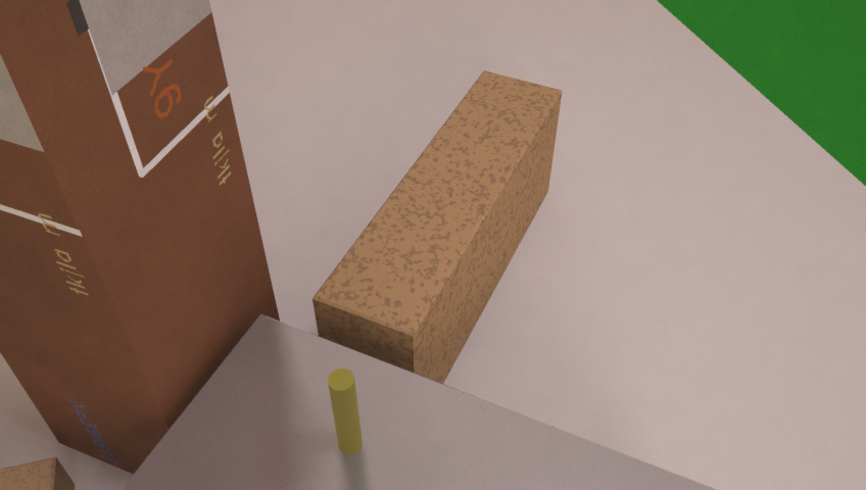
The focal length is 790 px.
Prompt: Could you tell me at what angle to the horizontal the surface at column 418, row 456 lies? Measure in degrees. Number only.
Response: 0

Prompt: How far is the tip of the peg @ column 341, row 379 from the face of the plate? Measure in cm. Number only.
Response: 2.9

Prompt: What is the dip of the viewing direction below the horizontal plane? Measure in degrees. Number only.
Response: 46

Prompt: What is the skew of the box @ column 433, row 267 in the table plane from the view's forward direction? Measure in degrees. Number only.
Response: 25

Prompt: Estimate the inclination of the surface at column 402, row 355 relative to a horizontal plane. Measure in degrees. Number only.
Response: 90

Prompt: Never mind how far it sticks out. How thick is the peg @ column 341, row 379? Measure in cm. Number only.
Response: 0.6

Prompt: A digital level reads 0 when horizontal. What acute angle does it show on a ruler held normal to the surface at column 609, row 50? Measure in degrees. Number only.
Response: 90

